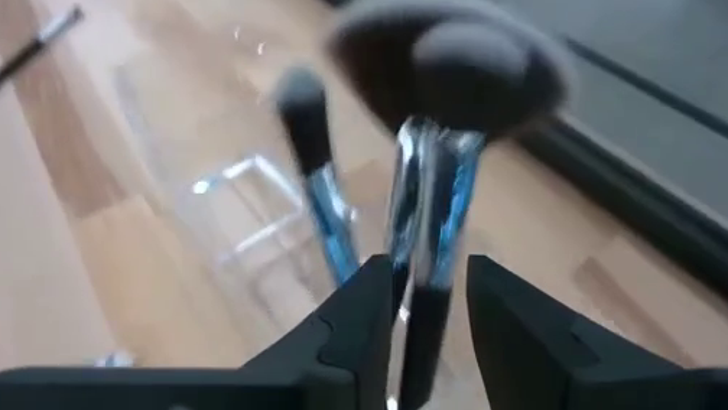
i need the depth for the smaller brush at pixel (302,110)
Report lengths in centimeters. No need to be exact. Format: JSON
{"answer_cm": 11}
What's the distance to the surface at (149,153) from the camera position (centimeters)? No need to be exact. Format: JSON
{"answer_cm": 27}
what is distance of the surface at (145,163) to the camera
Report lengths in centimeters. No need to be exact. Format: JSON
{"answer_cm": 27}
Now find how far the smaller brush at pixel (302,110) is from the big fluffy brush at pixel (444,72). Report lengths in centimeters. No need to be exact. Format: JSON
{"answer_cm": 4}
